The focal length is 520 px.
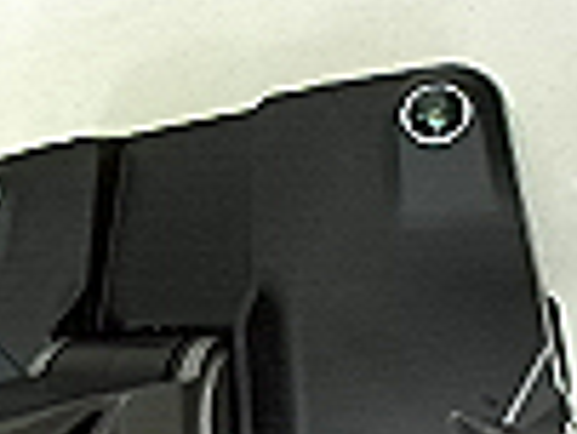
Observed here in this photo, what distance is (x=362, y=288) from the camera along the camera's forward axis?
1.477ft

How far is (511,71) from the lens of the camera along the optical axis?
729mm

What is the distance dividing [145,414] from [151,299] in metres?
0.198

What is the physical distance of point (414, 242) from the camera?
45.0 cm

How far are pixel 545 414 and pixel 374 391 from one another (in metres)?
0.120

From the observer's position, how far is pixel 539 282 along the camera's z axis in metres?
0.424

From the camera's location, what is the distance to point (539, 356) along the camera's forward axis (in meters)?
0.412

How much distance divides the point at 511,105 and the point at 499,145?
30.9cm

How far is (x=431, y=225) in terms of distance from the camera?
1.474ft

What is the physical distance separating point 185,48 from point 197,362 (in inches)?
25.35

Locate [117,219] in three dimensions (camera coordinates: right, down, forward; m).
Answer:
(-0.199, 0.004, 0.580)

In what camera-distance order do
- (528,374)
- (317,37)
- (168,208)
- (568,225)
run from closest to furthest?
1. (528,374)
2. (168,208)
3. (568,225)
4. (317,37)

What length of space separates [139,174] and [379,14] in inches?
17.66

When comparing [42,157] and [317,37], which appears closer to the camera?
[42,157]

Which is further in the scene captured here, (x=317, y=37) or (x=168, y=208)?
(x=317, y=37)

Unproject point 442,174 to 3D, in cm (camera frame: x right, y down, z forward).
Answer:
(12.7, -3.6, 45.4)

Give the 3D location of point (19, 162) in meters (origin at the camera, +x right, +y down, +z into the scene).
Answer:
(-0.337, -0.068, 0.609)

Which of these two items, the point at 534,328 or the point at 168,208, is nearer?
the point at 534,328

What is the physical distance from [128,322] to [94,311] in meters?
0.040

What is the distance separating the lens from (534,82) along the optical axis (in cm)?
71.8

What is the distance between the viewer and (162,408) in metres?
0.360

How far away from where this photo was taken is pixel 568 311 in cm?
66.6

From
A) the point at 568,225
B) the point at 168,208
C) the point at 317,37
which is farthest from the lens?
the point at 317,37
